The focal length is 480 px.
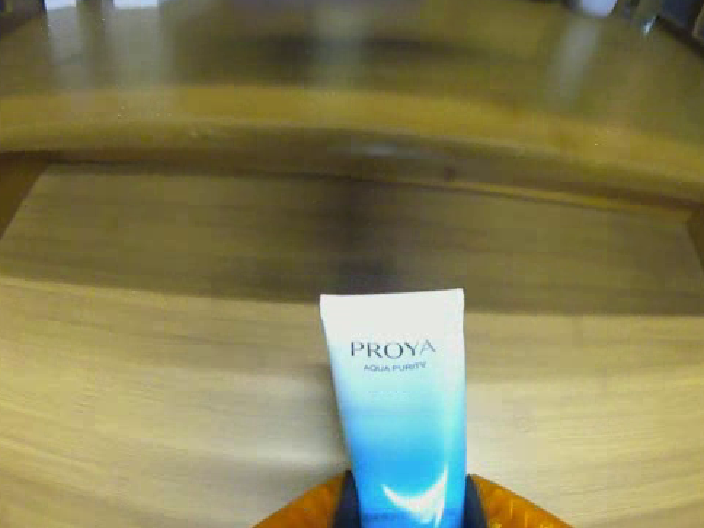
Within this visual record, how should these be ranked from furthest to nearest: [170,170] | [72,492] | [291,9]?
[170,170], [291,9], [72,492]

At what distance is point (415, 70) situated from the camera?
0.179 metres

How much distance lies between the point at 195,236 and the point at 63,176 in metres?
0.130

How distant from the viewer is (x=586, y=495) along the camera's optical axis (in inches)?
7.09

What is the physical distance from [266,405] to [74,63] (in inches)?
8.23

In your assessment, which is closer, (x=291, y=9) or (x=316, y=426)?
(x=316, y=426)

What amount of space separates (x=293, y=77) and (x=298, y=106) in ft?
0.081

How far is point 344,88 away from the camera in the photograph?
6.52 inches

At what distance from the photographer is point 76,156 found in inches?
11.33

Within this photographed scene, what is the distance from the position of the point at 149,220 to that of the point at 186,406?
0.425 feet

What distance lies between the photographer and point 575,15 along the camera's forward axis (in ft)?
0.943

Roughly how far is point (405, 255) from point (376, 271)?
0.067 ft

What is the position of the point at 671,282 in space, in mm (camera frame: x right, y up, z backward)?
(205, -12, -258)

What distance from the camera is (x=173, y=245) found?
10.08 inches

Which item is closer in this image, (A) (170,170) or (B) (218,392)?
(B) (218,392)

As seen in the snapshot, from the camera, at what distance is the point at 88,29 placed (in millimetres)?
213

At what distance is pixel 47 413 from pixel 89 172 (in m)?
0.184

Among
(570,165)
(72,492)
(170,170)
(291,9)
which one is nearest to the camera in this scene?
(570,165)

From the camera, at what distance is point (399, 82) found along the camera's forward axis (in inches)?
6.75

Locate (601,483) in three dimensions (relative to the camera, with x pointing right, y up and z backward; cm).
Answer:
(11.7, -12.1, -18.3)

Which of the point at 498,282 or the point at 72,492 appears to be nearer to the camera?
the point at 72,492

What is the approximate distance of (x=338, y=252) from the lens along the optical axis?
258mm

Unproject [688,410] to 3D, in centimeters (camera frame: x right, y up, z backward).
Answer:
(18.5, -9.3, -20.4)
